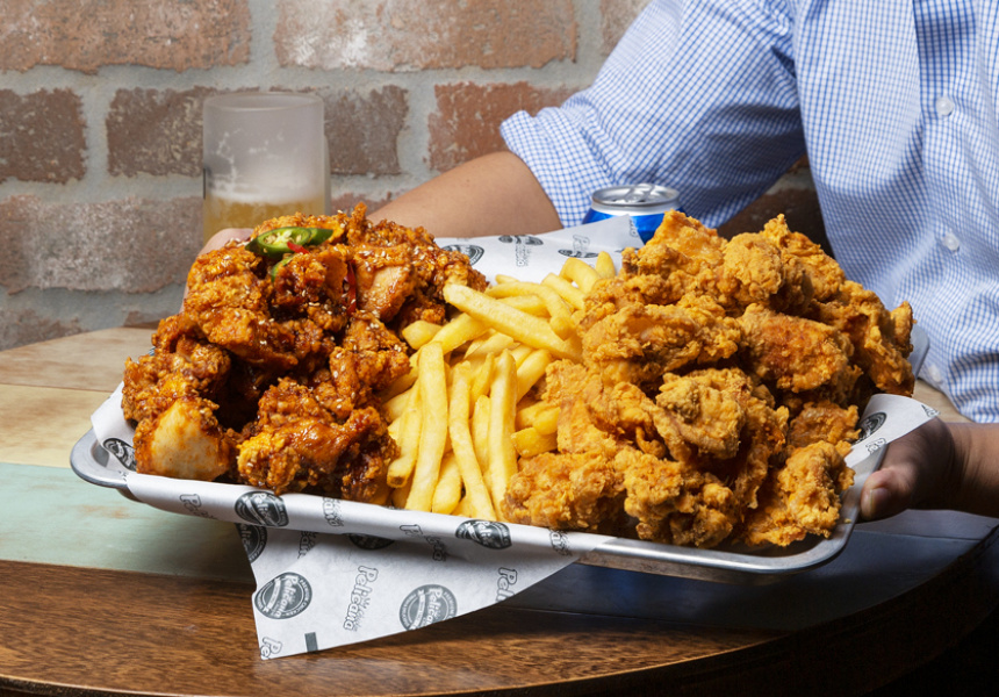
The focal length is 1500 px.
How wide do my fingers need to spread to hold the pile of french fries, in millimeters? Roughly is fine. Write numbers in words.
One hundred five millimetres.
Width across the french fry at <429, 425>, please. Give it in millimeters. Roughly is fine. Write numbers in words.
Thirteen millimetres.
How much jaw opening does the sauced chicken piece at <316, 446> require, in millimeters? Roughly is fine. Write numbers in words.
Fifty-two millimetres.
Longest side of the sauced chicken piece at <316, 446> — how long, in millimeters? Roughly is fine. Write numbers in words.
Seventy-seven millimetres.
Work out how far the fried chicken piece at <660, 339> is from the camera's viewpoint. Give it in millimeters. Roughly is fine. Write numbers in words.
Seven hundred ninety-five millimetres.
